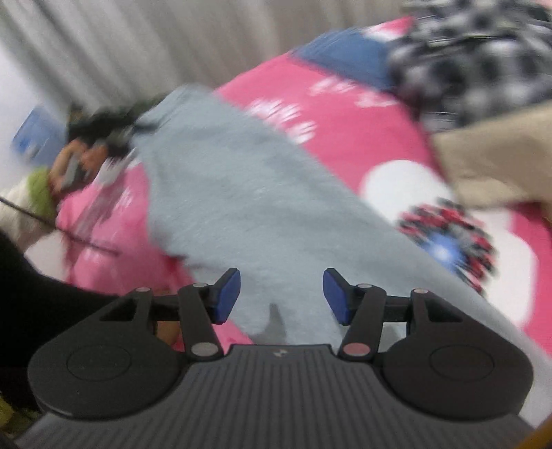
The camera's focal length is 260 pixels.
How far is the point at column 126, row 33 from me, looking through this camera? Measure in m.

0.803

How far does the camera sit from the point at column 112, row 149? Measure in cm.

37.9

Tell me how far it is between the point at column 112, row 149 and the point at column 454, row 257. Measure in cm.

51.8

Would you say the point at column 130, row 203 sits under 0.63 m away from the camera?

yes

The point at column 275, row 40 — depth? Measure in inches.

40.9

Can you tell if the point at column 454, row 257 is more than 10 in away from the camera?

no

